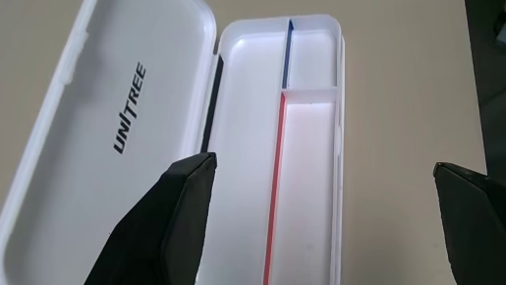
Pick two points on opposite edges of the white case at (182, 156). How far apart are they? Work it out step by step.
True size ≈ 15.5 cm
Endpoints: (43, 103), (341, 216)
Size in pixels = √((341 - 43)² + (216 - 103)²) = 319 px
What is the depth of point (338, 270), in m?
0.207
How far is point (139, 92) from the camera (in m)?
0.213
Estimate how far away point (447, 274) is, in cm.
19.9
